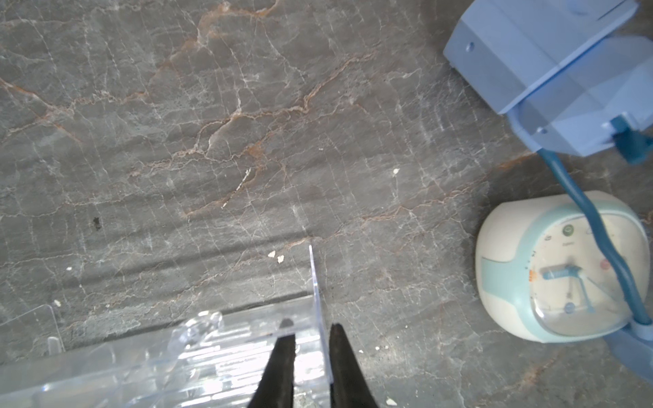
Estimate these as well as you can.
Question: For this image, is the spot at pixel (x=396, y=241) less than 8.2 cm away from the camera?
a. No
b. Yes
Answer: a

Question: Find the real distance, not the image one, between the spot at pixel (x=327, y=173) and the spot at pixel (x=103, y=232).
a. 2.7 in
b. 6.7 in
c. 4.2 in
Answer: b

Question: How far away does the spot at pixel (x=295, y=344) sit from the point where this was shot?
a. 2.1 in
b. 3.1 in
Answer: b

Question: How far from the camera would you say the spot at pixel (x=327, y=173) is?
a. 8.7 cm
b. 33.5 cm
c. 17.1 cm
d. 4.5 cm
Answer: c

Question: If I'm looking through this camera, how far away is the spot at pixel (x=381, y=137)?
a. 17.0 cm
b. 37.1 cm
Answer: a

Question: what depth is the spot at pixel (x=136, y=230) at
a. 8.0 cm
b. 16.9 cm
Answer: b

